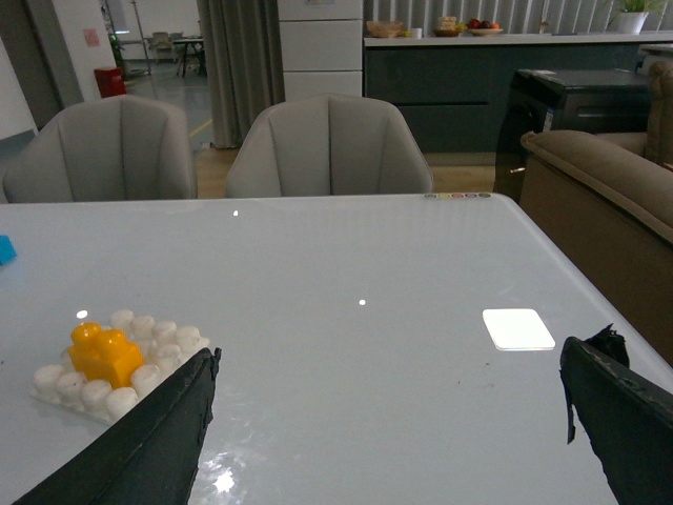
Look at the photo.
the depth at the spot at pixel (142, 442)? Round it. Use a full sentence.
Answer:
The spot at pixel (142, 442) lies at roughly 7 centimetres from the camera.
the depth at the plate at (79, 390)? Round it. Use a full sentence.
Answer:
The plate at (79, 390) lies at roughly 40 centimetres from the camera.
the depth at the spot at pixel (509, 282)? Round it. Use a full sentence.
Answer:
The spot at pixel (509, 282) lies at roughly 60 centimetres from the camera.
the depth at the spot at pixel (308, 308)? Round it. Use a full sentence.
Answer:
The spot at pixel (308, 308) lies at roughly 55 centimetres from the camera.
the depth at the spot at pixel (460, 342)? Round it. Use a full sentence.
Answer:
The spot at pixel (460, 342) lies at roughly 49 centimetres from the camera.
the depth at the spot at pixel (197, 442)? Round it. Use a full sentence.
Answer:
The spot at pixel (197, 442) lies at roughly 9 centimetres from the camera.
